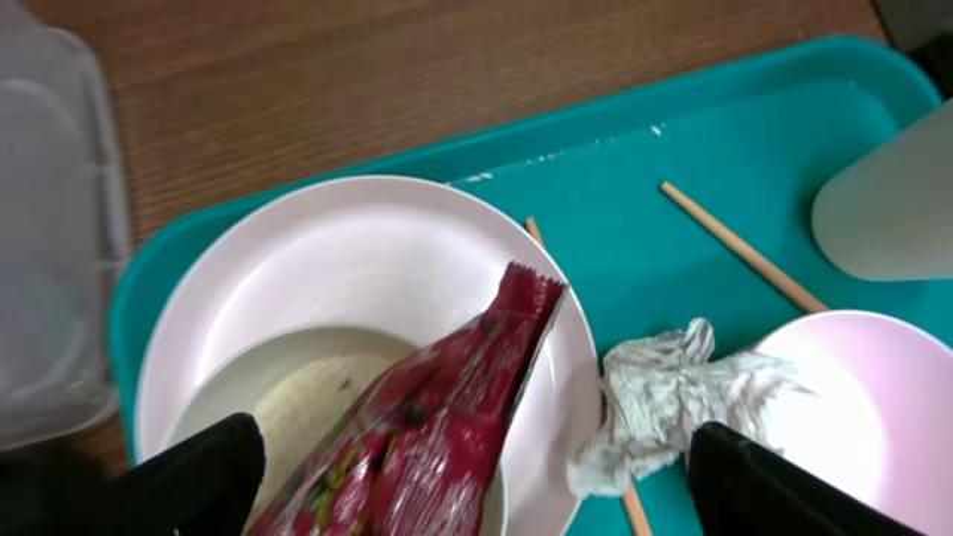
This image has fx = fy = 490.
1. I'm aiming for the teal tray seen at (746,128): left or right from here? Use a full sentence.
Aligning the TCP with the teal tray seen at (746,128) requires a shift to the right.
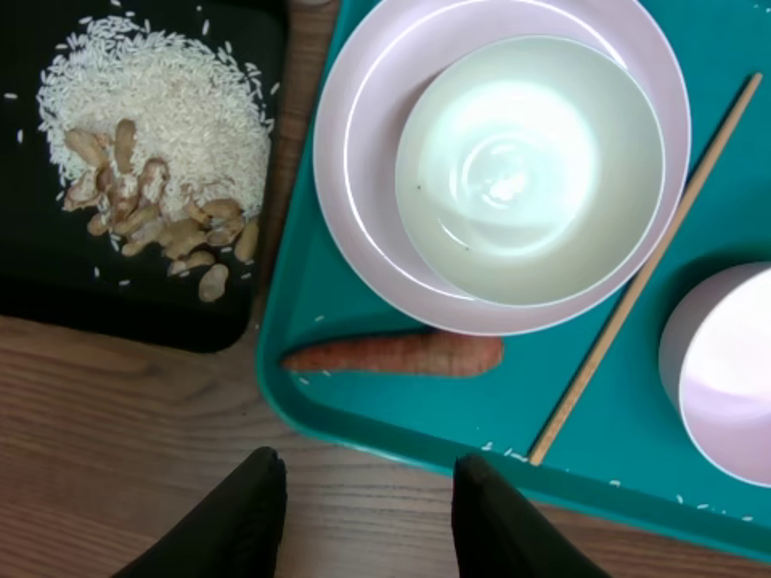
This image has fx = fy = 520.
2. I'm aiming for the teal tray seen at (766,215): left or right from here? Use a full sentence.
Aligning the TCP with the teal tray seen at (766,215) requires a shift to the right.
